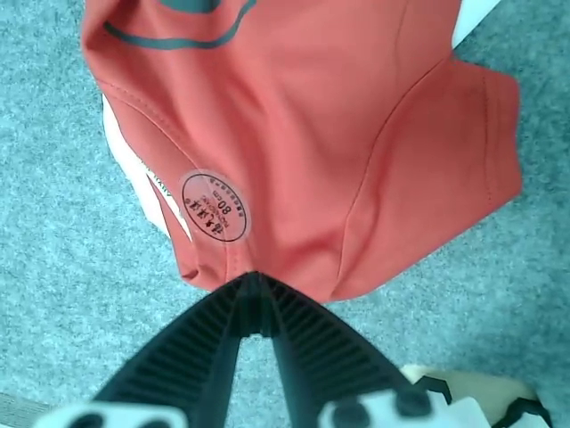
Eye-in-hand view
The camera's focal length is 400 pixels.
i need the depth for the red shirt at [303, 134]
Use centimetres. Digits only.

18.2

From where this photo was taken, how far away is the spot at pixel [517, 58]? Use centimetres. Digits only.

19.5

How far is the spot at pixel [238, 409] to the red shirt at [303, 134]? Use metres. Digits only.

0.183

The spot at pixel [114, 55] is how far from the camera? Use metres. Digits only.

0.170

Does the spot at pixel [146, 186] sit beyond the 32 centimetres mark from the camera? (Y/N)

N

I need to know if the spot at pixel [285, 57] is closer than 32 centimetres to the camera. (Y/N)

Y

